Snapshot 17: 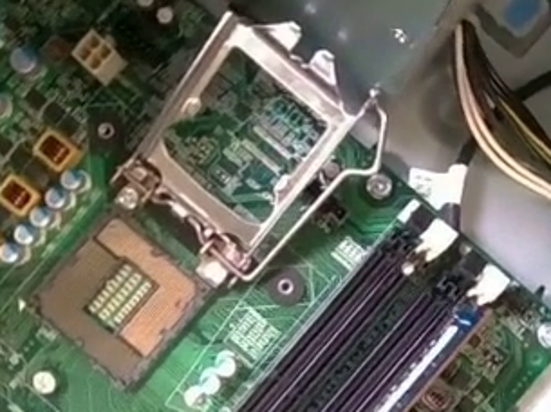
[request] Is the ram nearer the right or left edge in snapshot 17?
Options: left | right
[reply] right
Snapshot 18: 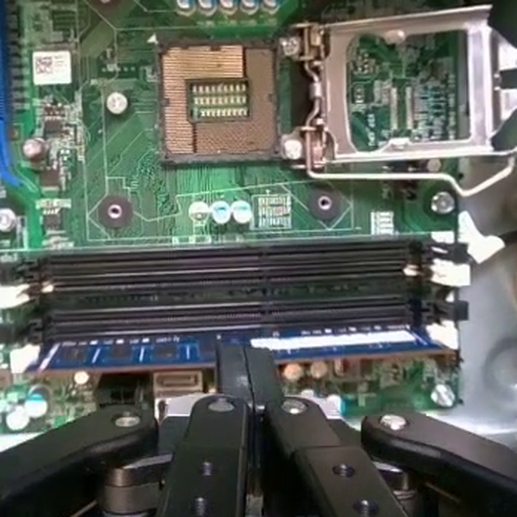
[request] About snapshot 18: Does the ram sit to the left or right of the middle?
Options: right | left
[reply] left
